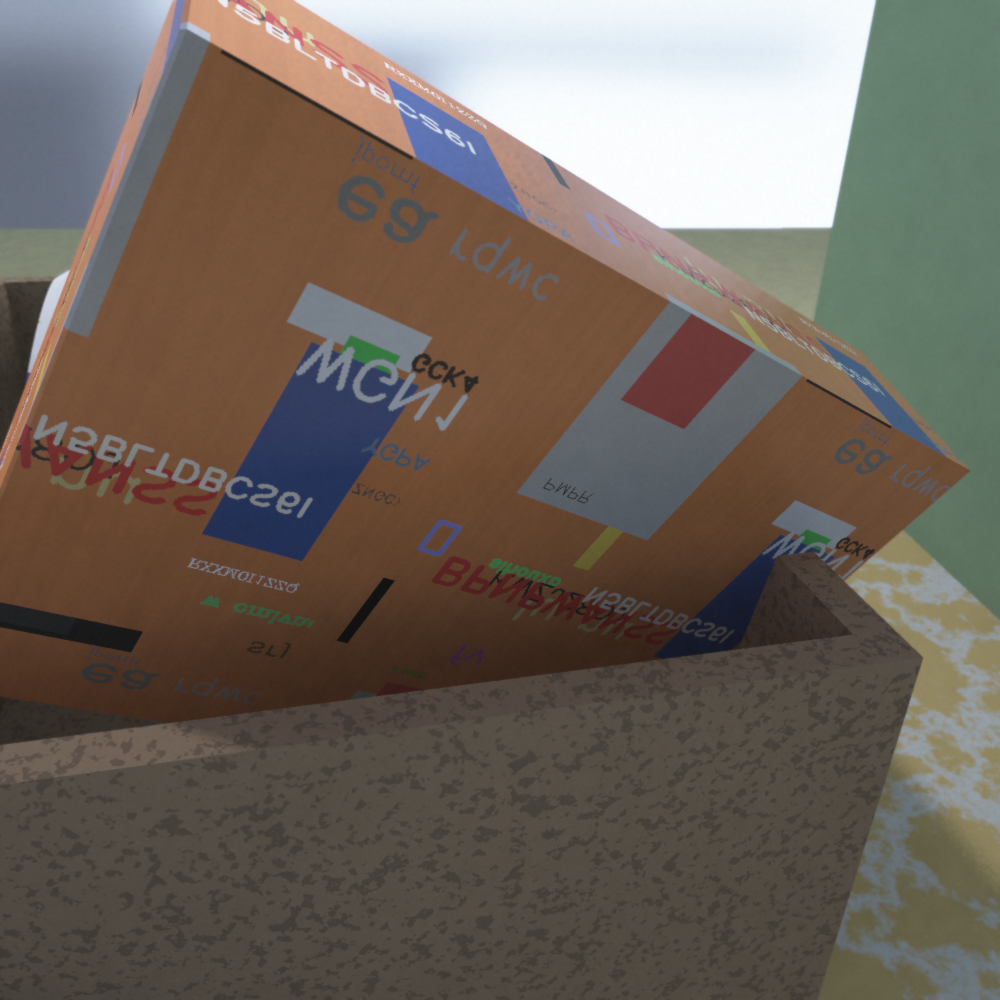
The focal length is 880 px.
the spot at x=930, y=295 depth value: 22.2 in
farther of the spot at x=489, y=853 and the spot at x=181, y=803: the spot at x=489, y=853
the spot at x=424, y=923 depth (from camera): 8.2 in
the spot at x=679, y=804 distance from the spot at x=489, y=853: 1.8 in
sensor-to-spot at x=679, y=804 distance: 8.2 in
distance from camera to the spot at x=0, y=263: 149.5 in
